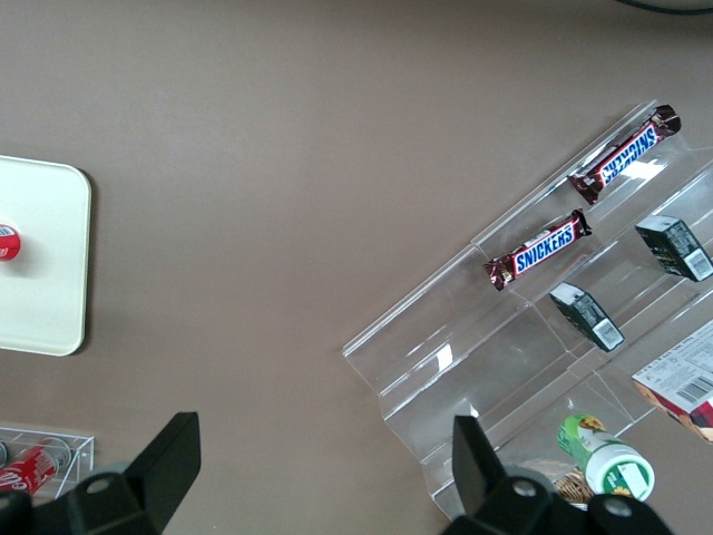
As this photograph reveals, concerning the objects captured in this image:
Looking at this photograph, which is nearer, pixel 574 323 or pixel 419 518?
pixel 574 323

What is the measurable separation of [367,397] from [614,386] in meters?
0.328

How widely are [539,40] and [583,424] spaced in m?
0.461

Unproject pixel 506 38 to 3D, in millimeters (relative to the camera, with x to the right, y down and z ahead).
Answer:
(181, -287, 564)

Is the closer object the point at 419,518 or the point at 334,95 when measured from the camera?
the point at 334,95

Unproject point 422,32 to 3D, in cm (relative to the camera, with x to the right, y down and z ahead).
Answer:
(7.5, -29.3, 56.2)

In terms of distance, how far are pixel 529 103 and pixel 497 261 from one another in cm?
21.7

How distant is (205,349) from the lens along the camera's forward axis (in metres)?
0.621

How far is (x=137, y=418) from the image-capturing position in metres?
0.639

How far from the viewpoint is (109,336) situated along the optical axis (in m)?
0.623

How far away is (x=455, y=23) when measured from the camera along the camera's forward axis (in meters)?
0.561

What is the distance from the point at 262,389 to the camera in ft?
2.066

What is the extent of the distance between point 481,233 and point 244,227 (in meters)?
0.321

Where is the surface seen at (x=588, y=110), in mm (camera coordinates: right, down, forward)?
(292, -199, 577)

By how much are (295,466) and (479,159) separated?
1.649 feet

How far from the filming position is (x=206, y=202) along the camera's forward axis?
0.596m

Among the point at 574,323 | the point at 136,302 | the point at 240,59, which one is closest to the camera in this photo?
the point at 574,323

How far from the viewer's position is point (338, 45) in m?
0.564

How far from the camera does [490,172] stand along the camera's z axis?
58.8cm

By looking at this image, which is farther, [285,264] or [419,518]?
[419,518]

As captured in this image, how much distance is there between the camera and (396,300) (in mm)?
609

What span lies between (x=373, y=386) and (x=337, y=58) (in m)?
0.439

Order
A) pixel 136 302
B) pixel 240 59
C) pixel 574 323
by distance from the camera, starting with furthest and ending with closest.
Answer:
pixel 136 302 > pixel 240 59 > pixel 574 323
